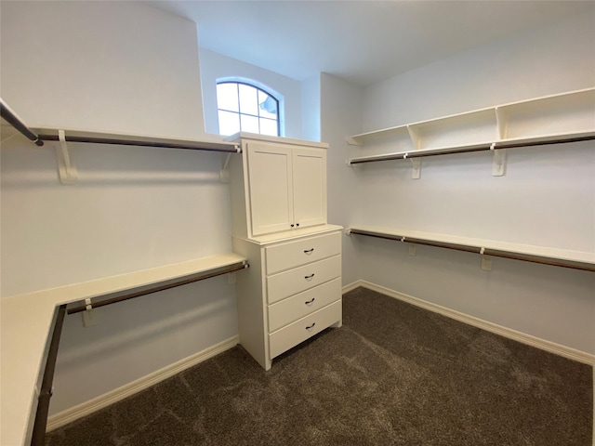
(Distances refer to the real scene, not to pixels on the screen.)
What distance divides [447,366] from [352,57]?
2.77 m

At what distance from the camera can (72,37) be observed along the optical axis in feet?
4.80

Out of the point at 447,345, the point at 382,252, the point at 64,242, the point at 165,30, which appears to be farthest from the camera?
the point at 382,252

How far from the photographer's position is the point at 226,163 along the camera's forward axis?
2.01 metres

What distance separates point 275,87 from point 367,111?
3.88 feet

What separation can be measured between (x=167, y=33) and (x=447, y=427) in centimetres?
307

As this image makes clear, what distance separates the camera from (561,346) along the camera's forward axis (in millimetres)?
2023

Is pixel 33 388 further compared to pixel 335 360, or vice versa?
pixel 335 360

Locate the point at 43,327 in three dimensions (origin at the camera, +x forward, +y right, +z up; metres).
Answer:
(1.07, -1.08, -0.44)

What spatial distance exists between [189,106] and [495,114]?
2.47 m

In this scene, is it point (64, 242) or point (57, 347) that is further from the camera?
point (64, 242)

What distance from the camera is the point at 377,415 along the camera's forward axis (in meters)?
1.54

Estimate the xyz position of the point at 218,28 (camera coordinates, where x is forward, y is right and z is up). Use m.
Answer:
(1.90, -0.59, 1.47)

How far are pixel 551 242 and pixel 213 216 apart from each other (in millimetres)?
2718

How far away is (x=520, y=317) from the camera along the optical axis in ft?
7.23

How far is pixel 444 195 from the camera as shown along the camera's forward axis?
255 cm

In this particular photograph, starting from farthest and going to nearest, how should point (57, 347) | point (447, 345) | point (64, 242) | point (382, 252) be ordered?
point (382, 252) > point (447, 345) > point (64, 242) > point (57, 347)

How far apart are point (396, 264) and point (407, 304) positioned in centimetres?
46

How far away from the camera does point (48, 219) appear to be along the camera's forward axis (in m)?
1.43

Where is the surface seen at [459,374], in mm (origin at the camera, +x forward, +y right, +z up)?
(1841, 1185, -1110)

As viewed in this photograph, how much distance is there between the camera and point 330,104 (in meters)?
2.79

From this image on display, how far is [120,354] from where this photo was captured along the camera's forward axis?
1707 millimetres

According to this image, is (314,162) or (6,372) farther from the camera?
(314,162)
